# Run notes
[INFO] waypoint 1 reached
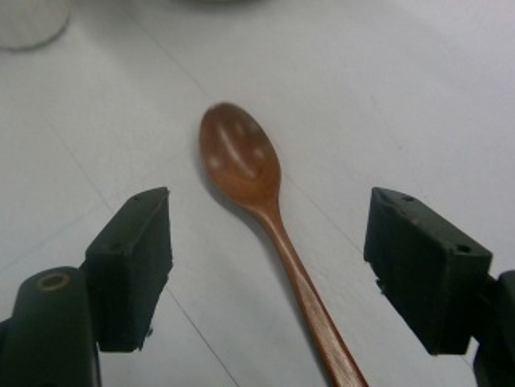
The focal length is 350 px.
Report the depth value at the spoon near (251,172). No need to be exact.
About 19 cm.
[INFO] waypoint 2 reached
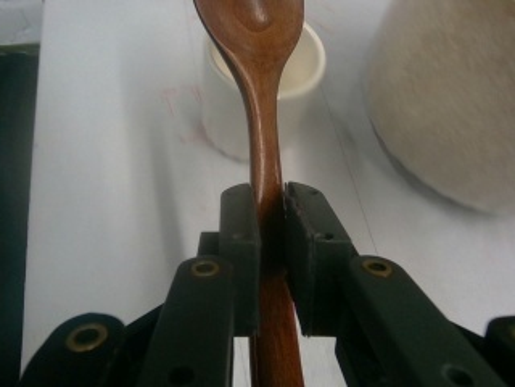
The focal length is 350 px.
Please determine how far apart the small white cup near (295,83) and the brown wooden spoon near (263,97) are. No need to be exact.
About 9 cm.
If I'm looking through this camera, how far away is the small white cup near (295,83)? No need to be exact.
About 18 cm.
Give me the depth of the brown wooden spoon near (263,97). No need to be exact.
About 10 cm.
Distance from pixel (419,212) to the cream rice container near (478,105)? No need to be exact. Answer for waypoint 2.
About 9 cm.
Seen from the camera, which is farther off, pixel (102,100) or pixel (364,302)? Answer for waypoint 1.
Pixel (102,100).
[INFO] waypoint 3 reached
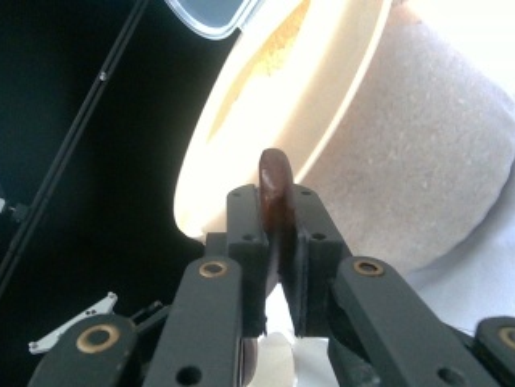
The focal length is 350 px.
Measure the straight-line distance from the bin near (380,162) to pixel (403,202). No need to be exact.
About 3 cm.
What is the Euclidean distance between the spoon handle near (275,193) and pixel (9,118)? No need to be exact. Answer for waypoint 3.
About 124 cm.
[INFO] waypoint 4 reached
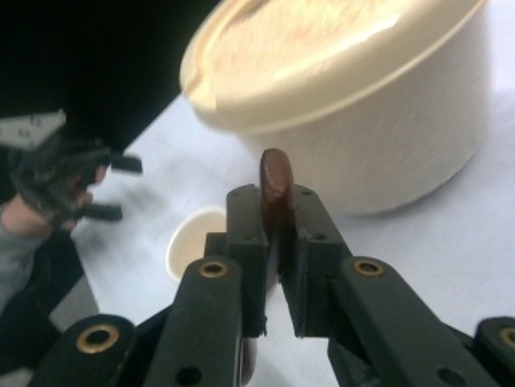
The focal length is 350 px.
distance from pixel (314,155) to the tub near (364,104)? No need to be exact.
About 4 cm.
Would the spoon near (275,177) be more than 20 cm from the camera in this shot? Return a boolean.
False
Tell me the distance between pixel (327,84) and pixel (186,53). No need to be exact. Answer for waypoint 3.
About 132 cm.
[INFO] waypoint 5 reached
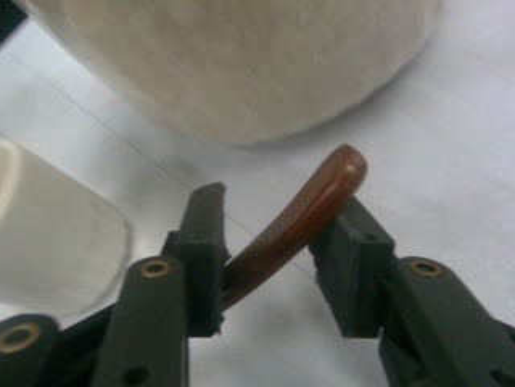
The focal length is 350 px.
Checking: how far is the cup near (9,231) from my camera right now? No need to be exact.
About 12 cm.
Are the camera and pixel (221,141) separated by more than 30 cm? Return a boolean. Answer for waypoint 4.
True
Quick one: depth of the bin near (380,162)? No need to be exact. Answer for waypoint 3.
About 16 cm.
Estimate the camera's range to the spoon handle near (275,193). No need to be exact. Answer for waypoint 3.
About 9 cm.
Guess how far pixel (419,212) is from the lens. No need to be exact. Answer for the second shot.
About 24 cm.
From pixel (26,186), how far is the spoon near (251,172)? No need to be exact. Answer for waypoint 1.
About 13 cm.
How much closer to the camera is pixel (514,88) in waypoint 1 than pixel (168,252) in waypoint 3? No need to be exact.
95 cm.
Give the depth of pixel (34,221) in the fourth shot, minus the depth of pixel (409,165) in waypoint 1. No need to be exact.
16 cm.
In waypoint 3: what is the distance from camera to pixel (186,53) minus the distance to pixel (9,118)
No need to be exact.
About 29 cm.
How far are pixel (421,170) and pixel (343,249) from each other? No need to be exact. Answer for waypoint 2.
About 17 cm.
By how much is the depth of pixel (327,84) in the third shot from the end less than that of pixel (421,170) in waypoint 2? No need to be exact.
8 cm.
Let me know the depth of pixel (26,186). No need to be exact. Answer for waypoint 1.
About 19 cm.
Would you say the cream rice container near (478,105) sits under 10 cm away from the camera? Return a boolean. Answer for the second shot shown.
False
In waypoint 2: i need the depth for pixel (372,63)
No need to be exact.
About 23 cm.
